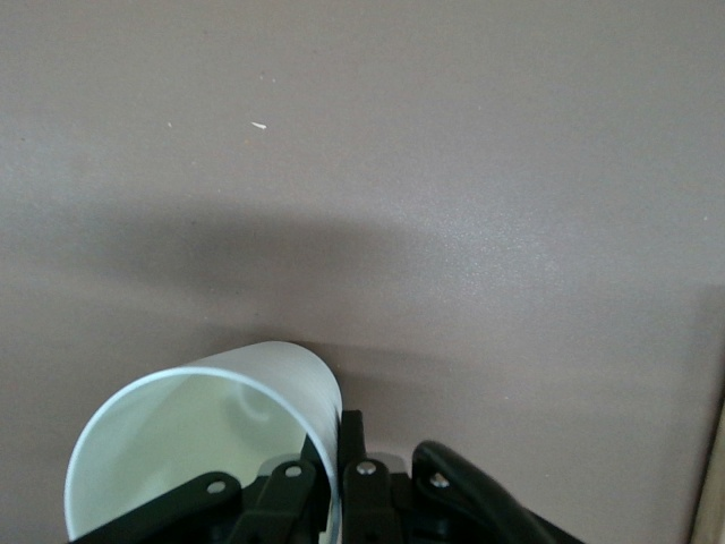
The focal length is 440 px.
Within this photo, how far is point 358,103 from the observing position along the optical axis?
0.189 meters

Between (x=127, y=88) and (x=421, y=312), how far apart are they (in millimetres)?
161

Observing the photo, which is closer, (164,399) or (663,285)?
(164,399)

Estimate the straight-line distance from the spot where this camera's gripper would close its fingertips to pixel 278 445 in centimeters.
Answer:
5.0

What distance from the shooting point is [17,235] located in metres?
0.191

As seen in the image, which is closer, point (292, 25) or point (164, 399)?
point (164, 399)

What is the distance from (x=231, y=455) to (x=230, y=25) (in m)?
0.185

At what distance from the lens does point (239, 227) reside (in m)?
0.191

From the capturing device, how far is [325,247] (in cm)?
19.2

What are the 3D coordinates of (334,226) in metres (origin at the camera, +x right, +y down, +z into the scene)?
(-0.013, -0.021, 0.191)

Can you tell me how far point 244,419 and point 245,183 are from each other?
106mm

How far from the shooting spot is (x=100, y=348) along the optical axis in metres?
0.194

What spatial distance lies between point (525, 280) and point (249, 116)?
14.0 cm

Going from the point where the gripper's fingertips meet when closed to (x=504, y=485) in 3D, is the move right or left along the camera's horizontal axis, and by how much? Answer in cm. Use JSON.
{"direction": "right", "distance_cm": 7.4}

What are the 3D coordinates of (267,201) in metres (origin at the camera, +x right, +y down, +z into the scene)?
(-0.042, -0.032, 0.191)

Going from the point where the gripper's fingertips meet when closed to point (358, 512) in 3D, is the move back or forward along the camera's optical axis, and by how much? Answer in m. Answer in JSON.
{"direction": "back", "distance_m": 0.071}

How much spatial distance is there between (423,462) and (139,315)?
0.464 feet

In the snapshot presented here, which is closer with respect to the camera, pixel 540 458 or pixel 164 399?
pixel 164 399

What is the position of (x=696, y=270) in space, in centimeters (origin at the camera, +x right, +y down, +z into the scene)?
(14.7, -0.2, 19.3)

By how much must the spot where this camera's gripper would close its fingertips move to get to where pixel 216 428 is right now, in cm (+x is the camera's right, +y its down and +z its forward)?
(-5.3, 0.7, 2.4)

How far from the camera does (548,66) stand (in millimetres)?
188

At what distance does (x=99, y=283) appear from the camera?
0.192 meters

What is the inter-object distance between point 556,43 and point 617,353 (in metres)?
0.138

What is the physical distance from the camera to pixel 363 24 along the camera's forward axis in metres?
0.187

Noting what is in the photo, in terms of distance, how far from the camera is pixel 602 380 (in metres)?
0.195
